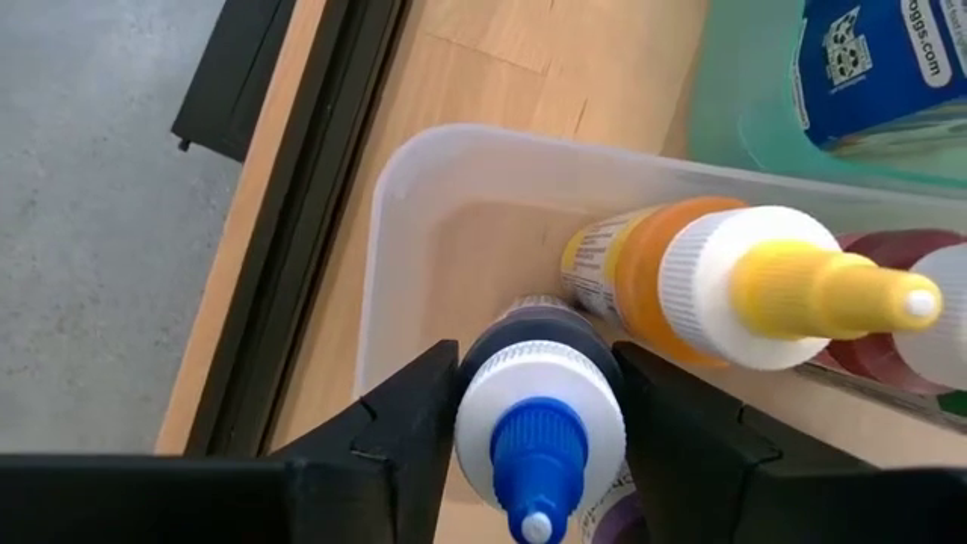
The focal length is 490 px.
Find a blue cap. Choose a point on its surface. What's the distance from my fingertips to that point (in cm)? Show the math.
Where the fingertips would meet: pixel (533, 362), depth ≈ 11.0 cm
Blue cap: pixel (538, 438), depth ≈ 7.1 cm
Forward = object depth − fingertip depth = 7.1 − 11.0 = -3.9 cm
Right of the fingertips ≈ -0.3 cm
Down from the fingertips ≈ 0.4 cm
Straight-line distance = √(forward² + right² + down²) = √((-3.9)² + (-0.3)² + 0.4²) = 3.9 cm
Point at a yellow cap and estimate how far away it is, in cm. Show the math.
Position in the image: (810, 292)
Opposite edges: (837, 251), (837, 339)
Size in the image = 339 − 251 = 88 px
Actual size ≈ 1.2 cm
Depth = focal length × actual size / size in the image = 490 × 1.2 / 88 = 6.7 cm
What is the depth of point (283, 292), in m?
0.153
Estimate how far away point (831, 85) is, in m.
0.130
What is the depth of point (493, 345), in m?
0.093
